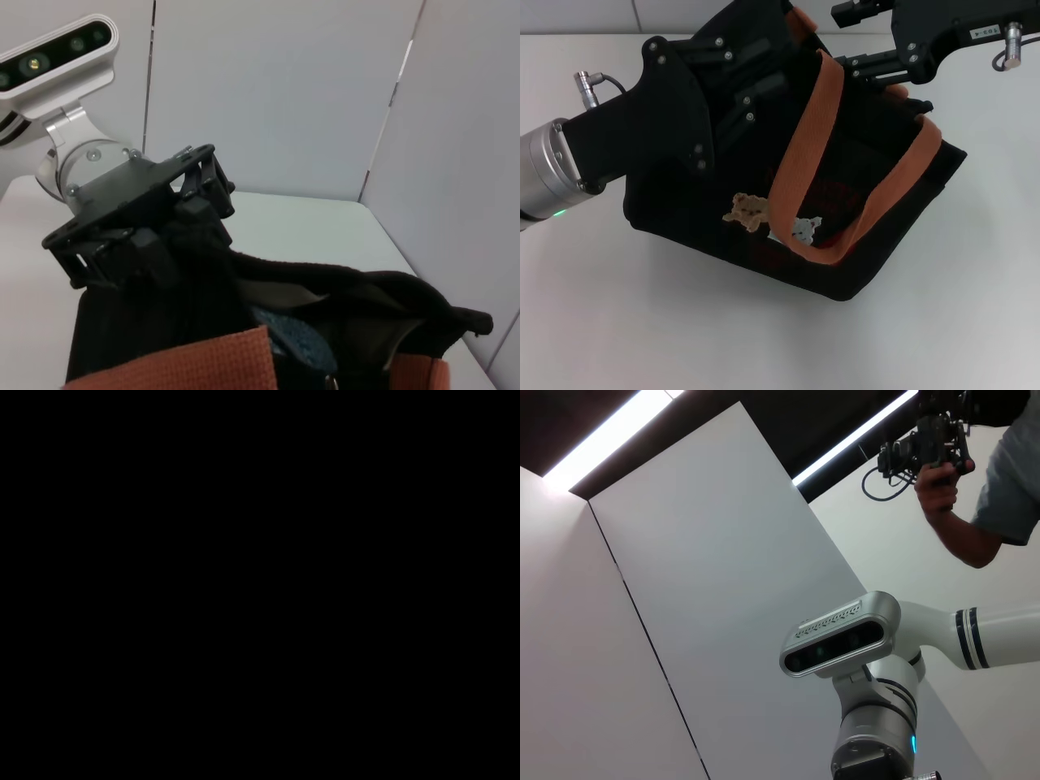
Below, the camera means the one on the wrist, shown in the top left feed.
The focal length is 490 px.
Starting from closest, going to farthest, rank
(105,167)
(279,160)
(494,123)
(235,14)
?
(105,167) → (494,123) → (235,14) → (279,160)

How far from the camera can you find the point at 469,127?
0.661 metres

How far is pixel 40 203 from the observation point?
0.713 m

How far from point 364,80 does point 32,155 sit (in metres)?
0.539

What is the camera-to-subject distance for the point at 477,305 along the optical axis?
2.073ft

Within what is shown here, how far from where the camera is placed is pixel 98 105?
75.0 centimetres

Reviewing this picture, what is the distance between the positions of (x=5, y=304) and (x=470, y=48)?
653 mm

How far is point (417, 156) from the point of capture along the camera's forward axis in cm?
77.2

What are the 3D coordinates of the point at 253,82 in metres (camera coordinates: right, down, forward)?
(-0.020, -0.180, 0.777)

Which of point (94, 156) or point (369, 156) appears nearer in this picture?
point (94, 156)

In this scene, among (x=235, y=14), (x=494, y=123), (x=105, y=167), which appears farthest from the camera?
(x=235, y=14)

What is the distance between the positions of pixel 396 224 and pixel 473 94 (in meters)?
0.250

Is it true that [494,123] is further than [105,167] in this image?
Yes

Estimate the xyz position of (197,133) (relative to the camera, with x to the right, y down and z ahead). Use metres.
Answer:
(-0.112, -0.102, 0.804)

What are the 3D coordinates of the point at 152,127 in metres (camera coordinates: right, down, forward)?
(-0.180, -0.110, 0.784)

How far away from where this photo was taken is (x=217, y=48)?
739mm

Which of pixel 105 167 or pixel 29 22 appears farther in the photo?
pixel 29 22

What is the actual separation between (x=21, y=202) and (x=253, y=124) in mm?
367

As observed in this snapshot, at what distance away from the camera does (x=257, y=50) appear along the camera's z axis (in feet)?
2.468

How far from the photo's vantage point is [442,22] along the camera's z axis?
2.393ft

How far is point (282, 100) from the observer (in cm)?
80.2

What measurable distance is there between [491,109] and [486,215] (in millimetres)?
133

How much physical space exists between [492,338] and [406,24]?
1.571 feet
